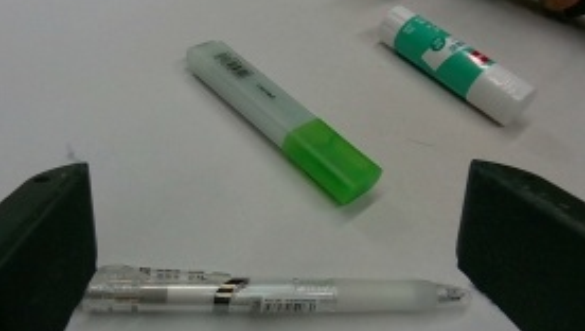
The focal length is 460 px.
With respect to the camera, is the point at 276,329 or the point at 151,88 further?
the point at 151,88

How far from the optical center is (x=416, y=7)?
36.3cm

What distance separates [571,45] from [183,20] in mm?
293

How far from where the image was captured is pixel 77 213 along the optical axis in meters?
0.082

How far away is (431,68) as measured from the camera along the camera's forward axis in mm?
283

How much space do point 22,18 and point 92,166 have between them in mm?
129

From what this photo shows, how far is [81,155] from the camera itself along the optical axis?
0.191 metres

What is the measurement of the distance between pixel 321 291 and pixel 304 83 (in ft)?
0.439

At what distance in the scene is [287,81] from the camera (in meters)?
0.261

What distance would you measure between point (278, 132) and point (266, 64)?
0.232 feet

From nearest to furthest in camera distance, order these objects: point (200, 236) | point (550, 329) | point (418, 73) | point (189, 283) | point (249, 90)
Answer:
1. point (550, 329)
2. point (189, 283)
3. point (200, 236)
4. point (249, 90)
5. point (418, 73)

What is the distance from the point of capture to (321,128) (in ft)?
0.704

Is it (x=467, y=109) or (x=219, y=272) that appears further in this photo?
(x=467, y=109)

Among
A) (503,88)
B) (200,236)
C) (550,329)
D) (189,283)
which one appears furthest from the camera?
(503,88)

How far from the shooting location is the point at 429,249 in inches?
7.88

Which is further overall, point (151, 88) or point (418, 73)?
point (418, 73)

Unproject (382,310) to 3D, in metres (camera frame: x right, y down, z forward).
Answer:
(0.032, 0.052, 0.171)

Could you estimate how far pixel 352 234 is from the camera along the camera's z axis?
0.644 feet

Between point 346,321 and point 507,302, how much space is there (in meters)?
0.085

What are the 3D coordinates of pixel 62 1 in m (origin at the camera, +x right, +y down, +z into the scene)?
(-0.144, -0.103, 0.270)

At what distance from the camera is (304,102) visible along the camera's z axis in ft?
0.824

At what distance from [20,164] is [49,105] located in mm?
39

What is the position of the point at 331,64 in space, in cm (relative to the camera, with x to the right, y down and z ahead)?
(2.3, -6.1, 28.2)
